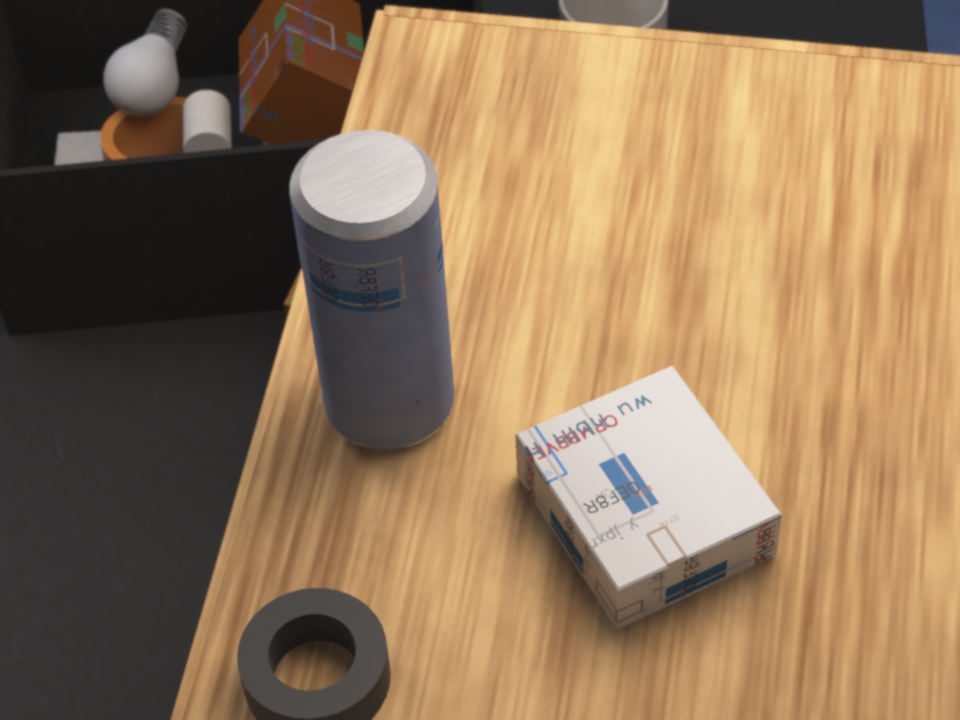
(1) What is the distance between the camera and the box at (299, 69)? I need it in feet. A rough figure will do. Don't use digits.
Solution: Five feet.
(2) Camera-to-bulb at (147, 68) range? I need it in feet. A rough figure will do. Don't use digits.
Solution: Five feet.
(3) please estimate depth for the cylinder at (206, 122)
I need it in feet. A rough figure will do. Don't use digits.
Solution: Five feet.
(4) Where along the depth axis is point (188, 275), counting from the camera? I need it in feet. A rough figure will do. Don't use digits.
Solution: Five feet.
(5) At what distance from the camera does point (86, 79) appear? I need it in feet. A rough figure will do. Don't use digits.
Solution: Six feet.
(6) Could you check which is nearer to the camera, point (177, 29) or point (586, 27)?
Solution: Point (586, 27).
